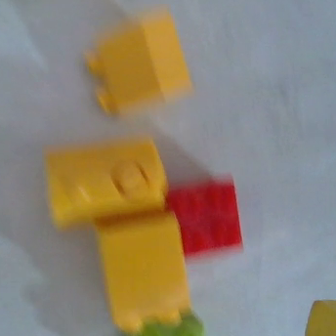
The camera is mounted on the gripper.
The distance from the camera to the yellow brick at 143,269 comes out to 15 cm.
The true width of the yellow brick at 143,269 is 3 cm.
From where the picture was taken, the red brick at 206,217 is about 16 cm away.
